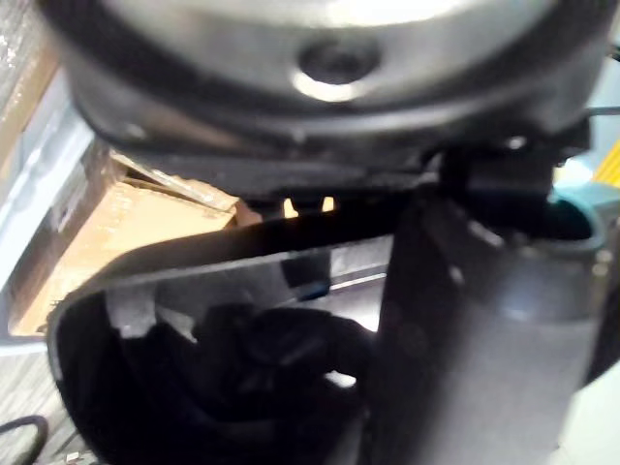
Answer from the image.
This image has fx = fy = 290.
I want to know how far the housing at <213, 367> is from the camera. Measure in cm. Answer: 13.0 cm
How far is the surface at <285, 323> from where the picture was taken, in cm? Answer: 13.5 cm
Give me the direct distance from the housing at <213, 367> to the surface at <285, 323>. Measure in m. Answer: 0.037 m
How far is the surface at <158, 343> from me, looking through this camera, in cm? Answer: 12.4 cm
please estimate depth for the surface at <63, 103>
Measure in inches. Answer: 8.3 in
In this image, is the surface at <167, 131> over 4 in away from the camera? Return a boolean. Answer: False
